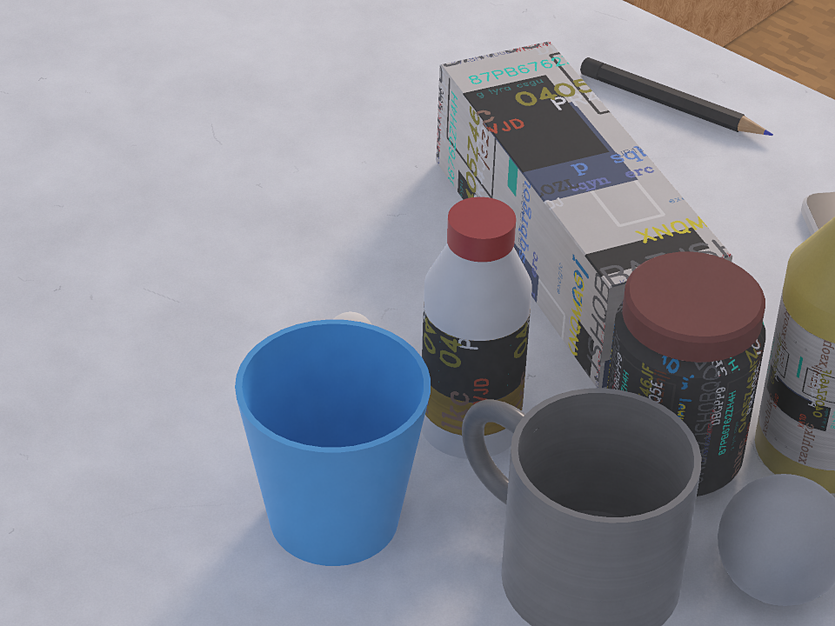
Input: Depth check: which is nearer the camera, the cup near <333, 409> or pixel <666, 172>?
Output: The cup near <333, 409>
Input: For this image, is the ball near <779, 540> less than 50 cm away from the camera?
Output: No
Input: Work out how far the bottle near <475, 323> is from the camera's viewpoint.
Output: 85.8 cm
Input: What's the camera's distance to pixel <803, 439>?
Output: 88.5 cm
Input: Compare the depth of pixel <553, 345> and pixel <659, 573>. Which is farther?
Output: Pixel <553, 345>
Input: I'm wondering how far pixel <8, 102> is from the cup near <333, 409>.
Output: 35.7 cm
